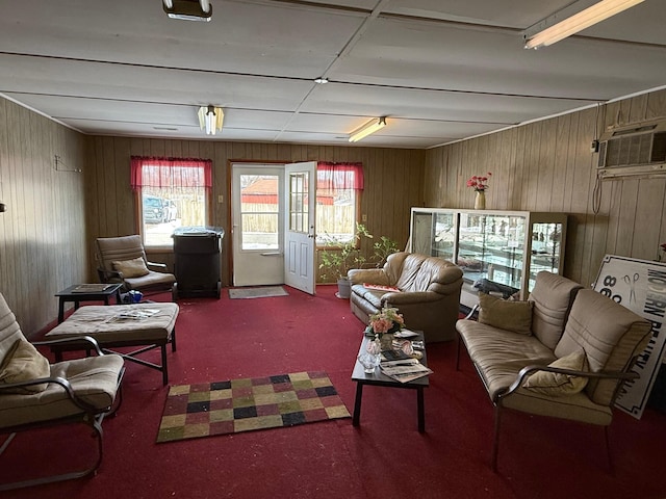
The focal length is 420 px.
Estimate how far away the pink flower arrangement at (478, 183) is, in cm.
508.2
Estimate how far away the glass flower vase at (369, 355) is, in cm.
275.0
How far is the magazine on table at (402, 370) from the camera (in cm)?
263.7
